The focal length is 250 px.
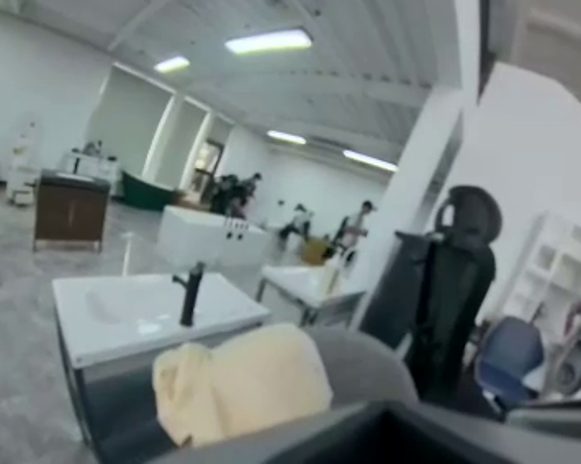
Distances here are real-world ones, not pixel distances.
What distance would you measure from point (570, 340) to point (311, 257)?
16.321 ft

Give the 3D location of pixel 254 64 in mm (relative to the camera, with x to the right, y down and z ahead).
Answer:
(-667, -2499, 3643)

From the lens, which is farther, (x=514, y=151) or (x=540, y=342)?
(x=514, y=151)

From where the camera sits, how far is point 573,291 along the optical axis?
1.269 meters

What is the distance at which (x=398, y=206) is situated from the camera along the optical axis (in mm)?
1793

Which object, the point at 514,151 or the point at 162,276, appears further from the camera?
the point at 514,151

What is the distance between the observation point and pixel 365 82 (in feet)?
8.822

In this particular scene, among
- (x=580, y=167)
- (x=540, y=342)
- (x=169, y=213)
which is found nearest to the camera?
(x=540, y=342)

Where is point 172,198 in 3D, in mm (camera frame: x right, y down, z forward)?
(-2438, -724, 5339)

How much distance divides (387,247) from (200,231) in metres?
2.372

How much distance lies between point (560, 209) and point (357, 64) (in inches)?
107.40

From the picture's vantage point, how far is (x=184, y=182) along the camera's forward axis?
598.2 cm

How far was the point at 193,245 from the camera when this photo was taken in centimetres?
325.5

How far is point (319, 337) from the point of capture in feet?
1.108

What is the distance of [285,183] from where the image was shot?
643.9 cm

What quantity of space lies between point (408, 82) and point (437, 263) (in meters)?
2.461

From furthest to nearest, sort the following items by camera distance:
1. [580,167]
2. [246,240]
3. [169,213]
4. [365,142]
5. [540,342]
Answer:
[365,142], [246,240], [169,213], [580,167], [540,342]

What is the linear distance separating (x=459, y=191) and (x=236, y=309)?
88.9 cm

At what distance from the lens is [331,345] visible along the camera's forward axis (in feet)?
1.097

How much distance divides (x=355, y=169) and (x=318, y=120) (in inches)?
52.62

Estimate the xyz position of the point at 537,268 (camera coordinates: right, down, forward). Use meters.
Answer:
(2.235, 0.246, 1.511)

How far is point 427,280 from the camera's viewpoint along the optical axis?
33.37 inches
